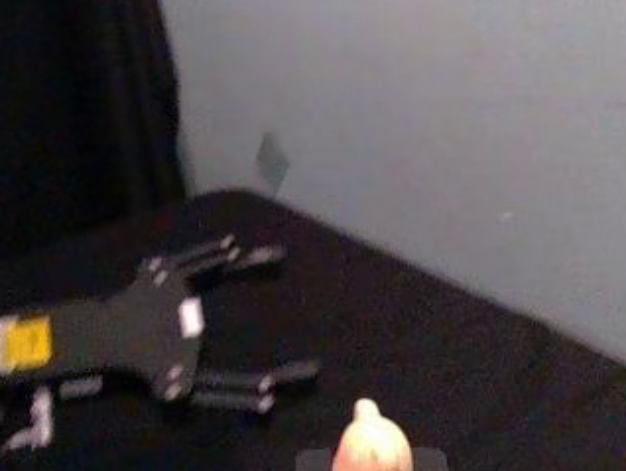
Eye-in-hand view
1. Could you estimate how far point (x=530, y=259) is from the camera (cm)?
56.9
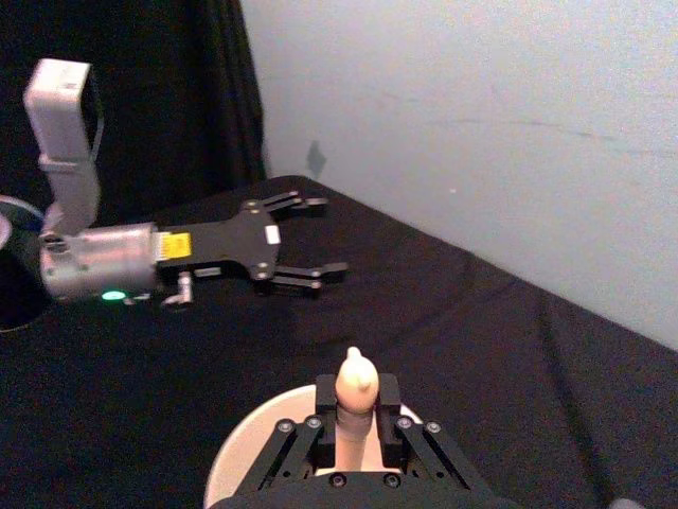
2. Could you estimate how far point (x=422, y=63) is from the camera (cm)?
50.7
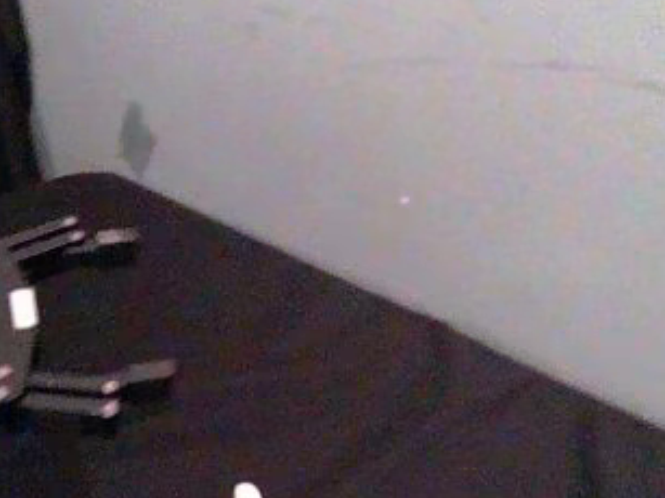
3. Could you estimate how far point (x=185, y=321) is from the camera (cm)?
57.3
